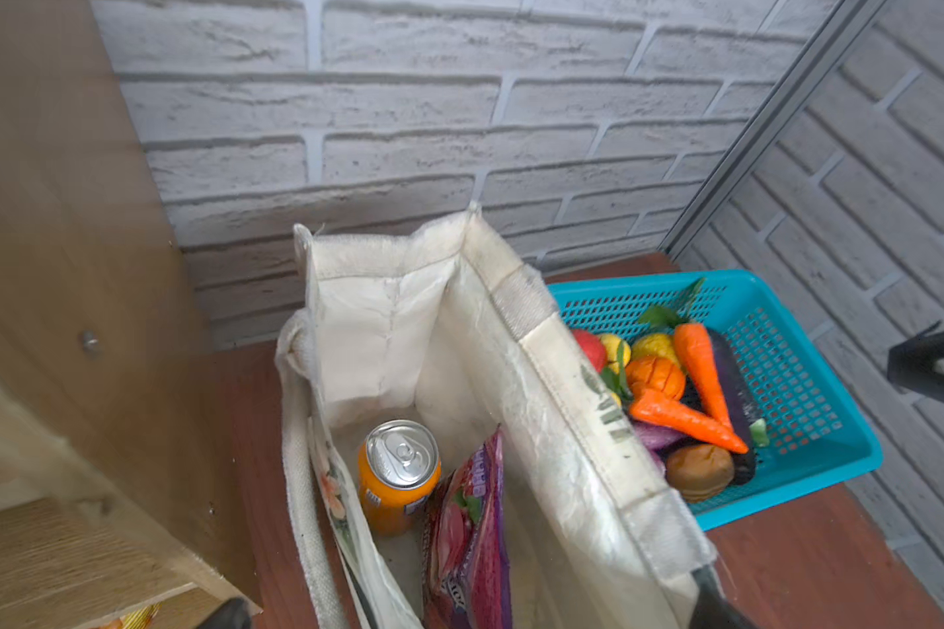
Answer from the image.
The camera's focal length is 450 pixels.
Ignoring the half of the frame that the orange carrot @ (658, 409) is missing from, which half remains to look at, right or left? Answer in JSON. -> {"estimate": "right"}
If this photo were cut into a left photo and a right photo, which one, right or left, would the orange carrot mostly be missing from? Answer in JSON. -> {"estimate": "left"}
